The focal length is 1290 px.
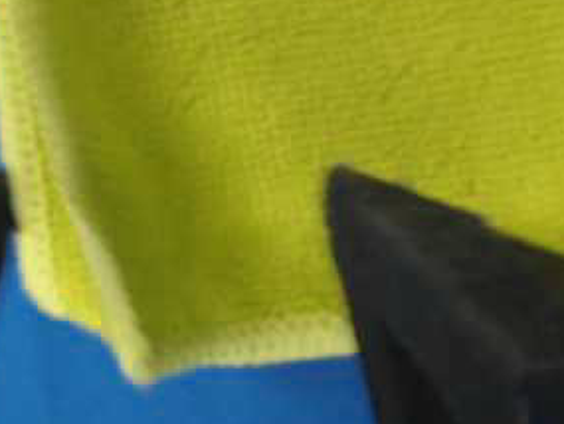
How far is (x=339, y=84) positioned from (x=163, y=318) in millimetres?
43

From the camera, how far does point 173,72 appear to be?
187mm

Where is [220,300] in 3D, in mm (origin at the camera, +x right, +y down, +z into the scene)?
(-9, 13, 184)

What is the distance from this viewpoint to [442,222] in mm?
130

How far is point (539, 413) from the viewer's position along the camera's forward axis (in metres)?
0.093

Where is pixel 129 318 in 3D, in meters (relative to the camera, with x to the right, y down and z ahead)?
(-0.021, 0.014, 0.175)

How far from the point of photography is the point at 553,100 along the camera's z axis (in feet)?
0.623

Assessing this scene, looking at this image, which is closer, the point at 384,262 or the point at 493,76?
the point at 384,262

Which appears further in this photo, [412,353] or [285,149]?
[285,149]

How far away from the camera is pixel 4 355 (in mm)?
219

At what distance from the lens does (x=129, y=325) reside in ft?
0.574

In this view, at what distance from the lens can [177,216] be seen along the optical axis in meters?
0.184

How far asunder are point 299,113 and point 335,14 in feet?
0.051

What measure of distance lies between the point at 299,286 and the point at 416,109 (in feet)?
0.101

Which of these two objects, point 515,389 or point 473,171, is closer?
point 515,389

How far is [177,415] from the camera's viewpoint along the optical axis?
0.710ft

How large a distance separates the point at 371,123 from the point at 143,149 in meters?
0.033

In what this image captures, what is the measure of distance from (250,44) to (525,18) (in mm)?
40

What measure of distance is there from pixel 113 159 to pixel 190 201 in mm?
13

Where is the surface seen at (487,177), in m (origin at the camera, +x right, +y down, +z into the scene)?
(0.030, -0.005, 0.189)

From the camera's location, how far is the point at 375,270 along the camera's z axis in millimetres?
136
